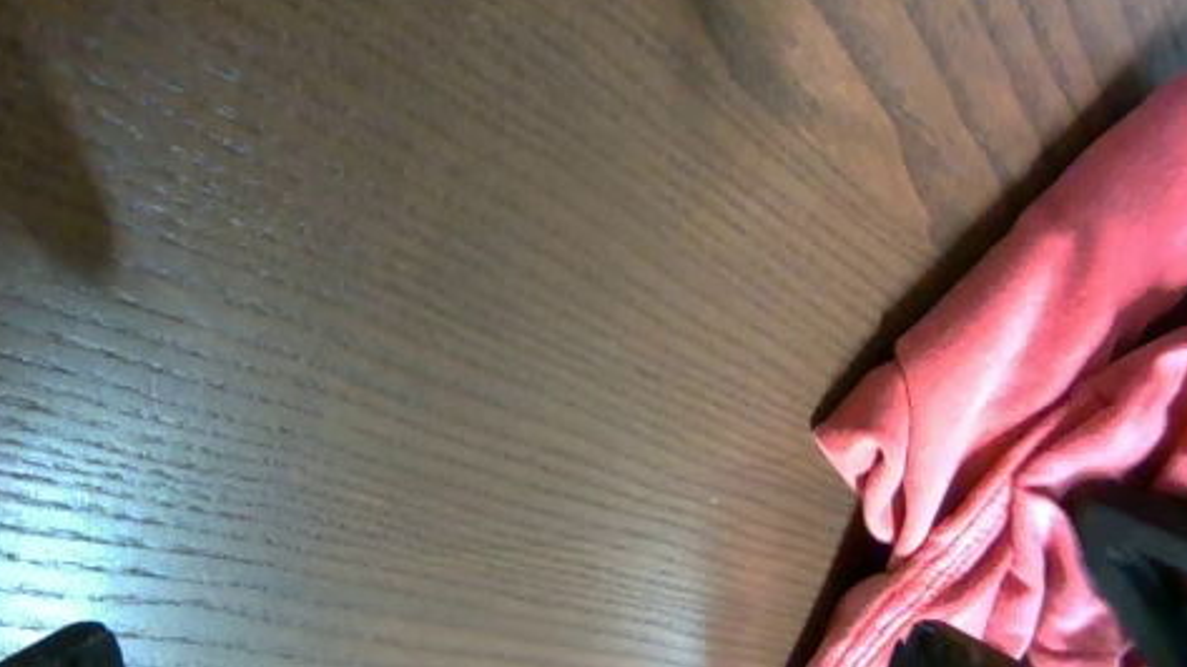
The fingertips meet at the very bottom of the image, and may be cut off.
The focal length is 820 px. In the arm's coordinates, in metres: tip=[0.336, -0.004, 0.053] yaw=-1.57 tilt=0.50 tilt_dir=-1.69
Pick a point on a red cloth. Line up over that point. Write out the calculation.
Red cloth: at (1102, 364)
Spot straight below the gripper: (329, 404)
Offset right in the image ≈ 0.187 m
Offset up in the image ≈ -0.020 m, after correcting for the viewing angle (in raw pixels, the point is above the landing spot)
Image right, in the arm's axes = (cos(yaw), sin(yaw)) = (cos(-1.57), sin(-1.57)) = (0.001, -1.000)
Image up, in the arm's axes = (-sin(yaw), cos(yaw)) = (1.000, 0.001)
Move = offset right * image right + offset up * image up = 0.187 * (0.001, -1.000) + (-0.020) * (1.000, 0.001) = (-0.020, -0.187) m
Goal = tip + move = (0.336, -0.004) + (-0.020, -0.187) = (0.316, -0.191) m
Length of the move = sqrt((-0.020)^2 + (-0.187)^2) = 0.188 m
Lined up before moving (within 0.02 m)? 0.188 >= 0.02, so no
